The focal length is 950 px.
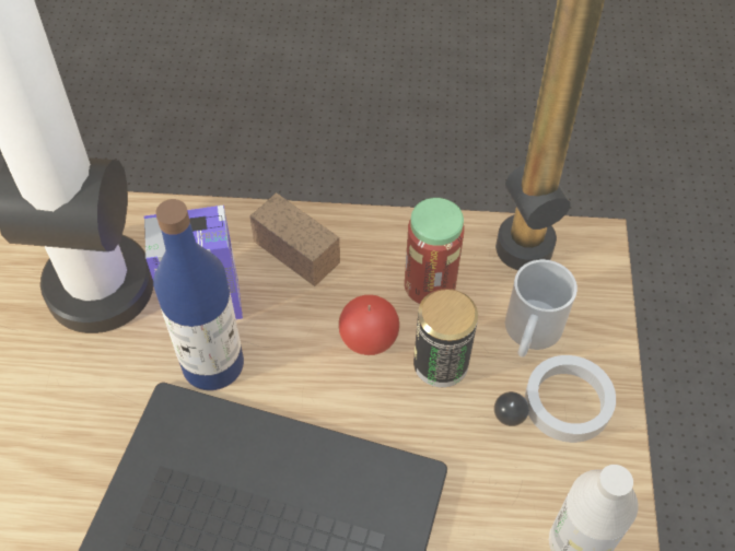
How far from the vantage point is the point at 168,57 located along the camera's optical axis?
2507 millimetres

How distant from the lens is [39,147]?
0.929 m

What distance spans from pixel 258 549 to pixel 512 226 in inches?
19.68

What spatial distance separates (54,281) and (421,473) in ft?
1.672

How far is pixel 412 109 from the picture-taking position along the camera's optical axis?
2.405m

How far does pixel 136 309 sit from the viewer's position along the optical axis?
1168mm

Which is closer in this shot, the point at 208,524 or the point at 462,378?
the point at 208,524

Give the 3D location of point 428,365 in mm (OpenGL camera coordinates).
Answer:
(70, -103, -1092)

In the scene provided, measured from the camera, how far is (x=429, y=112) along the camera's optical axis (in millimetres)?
2401

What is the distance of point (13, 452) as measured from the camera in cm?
108.1

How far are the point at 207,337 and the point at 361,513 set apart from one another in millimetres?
254

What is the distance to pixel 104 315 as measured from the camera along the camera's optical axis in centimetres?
114.3

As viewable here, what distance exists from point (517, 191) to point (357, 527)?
16.97 inches

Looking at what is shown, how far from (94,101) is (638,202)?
137.3 cm

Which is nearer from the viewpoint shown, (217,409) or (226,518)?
(226,518)

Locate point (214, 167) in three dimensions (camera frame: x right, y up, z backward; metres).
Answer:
(-0.371, 0.262, -2.297)

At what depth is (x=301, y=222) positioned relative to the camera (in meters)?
1.193

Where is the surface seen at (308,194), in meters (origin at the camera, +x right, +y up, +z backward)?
(-0.139, 0.194, -2.253)

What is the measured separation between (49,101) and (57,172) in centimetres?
8.9

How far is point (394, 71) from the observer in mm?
2480
